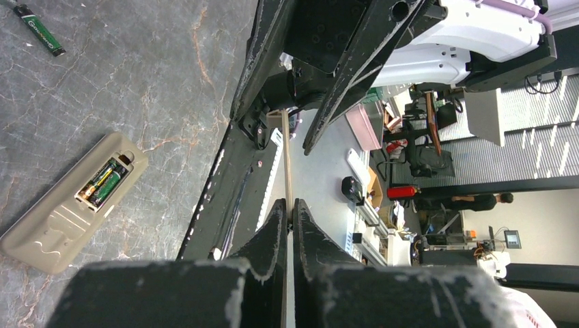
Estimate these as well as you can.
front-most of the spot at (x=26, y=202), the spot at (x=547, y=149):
spot at (x=26, y=202)
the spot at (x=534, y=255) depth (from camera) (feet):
12
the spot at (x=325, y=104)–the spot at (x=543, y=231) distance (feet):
16
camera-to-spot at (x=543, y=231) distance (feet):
12
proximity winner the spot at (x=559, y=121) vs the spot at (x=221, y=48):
spot at (x=221, y=48)
